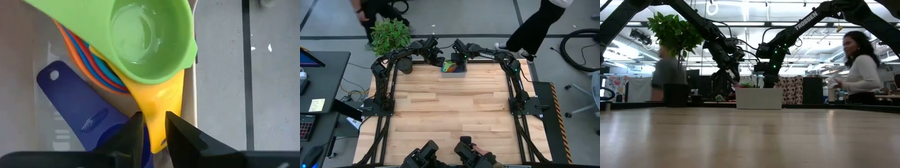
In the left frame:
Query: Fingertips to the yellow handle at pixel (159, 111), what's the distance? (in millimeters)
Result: 6 mm
